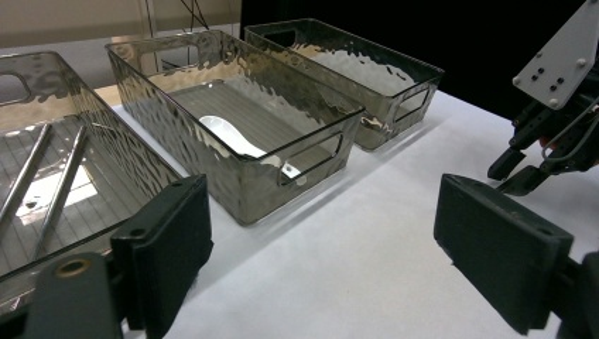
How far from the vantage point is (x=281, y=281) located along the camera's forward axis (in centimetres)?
23.5

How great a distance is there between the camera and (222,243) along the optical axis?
254 mm

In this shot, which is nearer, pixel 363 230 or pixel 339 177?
pixel 363 230

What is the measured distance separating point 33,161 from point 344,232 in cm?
30.0

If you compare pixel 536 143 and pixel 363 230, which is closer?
pixel 363 230

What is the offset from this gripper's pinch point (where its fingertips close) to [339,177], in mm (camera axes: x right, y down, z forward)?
(35, 1, 227)

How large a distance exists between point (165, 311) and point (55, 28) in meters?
1.689

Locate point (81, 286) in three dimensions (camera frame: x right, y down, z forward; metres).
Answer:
(-0.041, 0.022, 0.057)

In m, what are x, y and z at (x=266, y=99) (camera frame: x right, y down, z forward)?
(-0.045, -0.096, 0.418)

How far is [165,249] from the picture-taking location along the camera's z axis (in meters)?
0.071

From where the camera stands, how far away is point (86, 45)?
1.318 meters

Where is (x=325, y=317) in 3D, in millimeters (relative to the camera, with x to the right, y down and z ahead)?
(19, 105, 218)

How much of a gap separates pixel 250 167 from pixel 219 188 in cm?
6.0

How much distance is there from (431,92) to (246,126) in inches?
10.17

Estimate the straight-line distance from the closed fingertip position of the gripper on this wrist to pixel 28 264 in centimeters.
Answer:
14.0

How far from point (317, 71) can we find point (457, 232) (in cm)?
33.9

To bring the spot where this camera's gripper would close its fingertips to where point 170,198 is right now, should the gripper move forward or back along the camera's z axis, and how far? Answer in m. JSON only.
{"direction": "back", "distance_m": 0.030}

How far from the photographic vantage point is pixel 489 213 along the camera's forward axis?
7.2 cm

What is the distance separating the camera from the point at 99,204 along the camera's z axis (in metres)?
0.263

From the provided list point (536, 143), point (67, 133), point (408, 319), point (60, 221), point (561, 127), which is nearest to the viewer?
point (408, 319)

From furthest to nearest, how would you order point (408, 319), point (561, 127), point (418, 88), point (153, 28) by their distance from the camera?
1. point (153, 28)
2. point (418, 88)
3. point (561, 127)
4. point (408, 319)

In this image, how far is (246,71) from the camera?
426 millimetres

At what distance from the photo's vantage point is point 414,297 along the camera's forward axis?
239mm

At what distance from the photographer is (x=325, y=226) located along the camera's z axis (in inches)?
11.15

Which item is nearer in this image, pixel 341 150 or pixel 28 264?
pixel 28 264

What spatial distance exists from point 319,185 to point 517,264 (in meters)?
0.261

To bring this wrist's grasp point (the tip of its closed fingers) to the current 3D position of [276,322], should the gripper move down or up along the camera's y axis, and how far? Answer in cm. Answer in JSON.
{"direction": "down", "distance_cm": 9.8}
